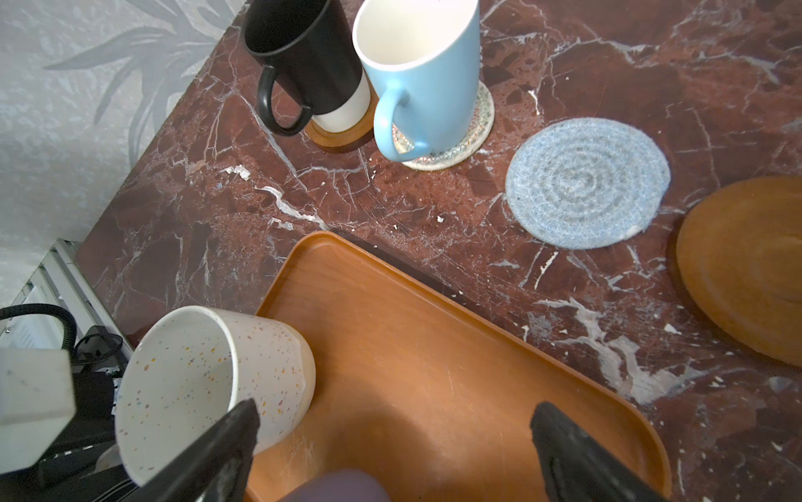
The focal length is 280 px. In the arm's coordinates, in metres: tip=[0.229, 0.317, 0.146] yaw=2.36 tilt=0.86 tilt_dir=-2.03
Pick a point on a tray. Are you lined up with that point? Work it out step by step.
Tray: pixel (412, 339)
Spot straight below the gripper: (448, 383)
Error right in the picture ≈ -0.027 m
Error up in the picture ≈ 0.031 m
Picture right, in the arm's axes = (cos(yaw), sin(yaw)) = (cos(2.36), sin(2.36)) = (-0.710, 0.704)
Picture up, in the arm's axes = (-sin(yaw), cos(yaw)) = (-0.704, -0.710)
Move = error right * picture right + error up * picture up = -0.027 * (-0.710, 0.704) + 0.031 * (-0.704, -0.710) = (-0.003, -0.041) m
Target = tip + move = (0.229, 0.317) + (-0.003, -0.041) = (0.226, 0.276) m
Length of the move = sqrt((-0.003)^2 + (-0.041)^2) = 0.041 m
Lined up (within 0.02 m)? 0.041 >= 0.02, so no
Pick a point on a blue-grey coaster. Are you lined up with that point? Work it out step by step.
Blue-grey coaster: pixel (585, 187)
Spot straight below the gripper: (448, 383)
Error right in the picture ≈ 0.115 m
Error up in the picture ≈ 0.131 m
Picture right, in the arm's axes = (cos(yaw), sin(yaw)) = (cos(2.36), sin(2.36)) = (-0.710, 0.704)
Picture up, in the arm's axes = (-sin(yaw), cos(yaw)) = (-0.704, -0.710)
Move = error right * picture right + error up * picture up = 0.115 * (-0.710, 0.704) + 0.131 * (-0.704, -0.710) = (-0.174, -0.012) m
Target = tip + move = (0.229, 0.317) + (-0.174, -0.012) = (0.055, 0.305) m
Length of the move = sqrt((-0.174)^2 + (-0.012)^2) = 0.174 m
Lined up (within 0.02 m)? 0.174 >= 0.02, so no
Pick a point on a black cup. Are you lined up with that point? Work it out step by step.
Black cup: pixel (303, 39)
Spot straight below the gripper: (448, 383)
Error right in the picture ≈ -0.075 m
Error up in the picture ≈ 0.232 m
Picture right, in the arm's axes = (cos(yaw), sin(yaw)) = (cos(2.36), sin(2.36)) = (-0.710, 0.704)
Picture up, in the arm's axes = (-sin(yaw), cos(yaw)) = (-0.704, -0.710)
Move = error right * picture right + error up * picture up = -0.075 * (-0.710, 0.704) + 0.232 * (-0.704, -0.710) = (-0.110, -0.218) m
Target = tip + move = (0.229, 0.317) + (-0.110, -0.218) = (0.119, 0.099) m
Length of the move = sqrt((-0.110)^2 + (-0.218)^2) = 0.244 m
Lined up (within 0.02 m)? 0.244 >= 0.02, so no
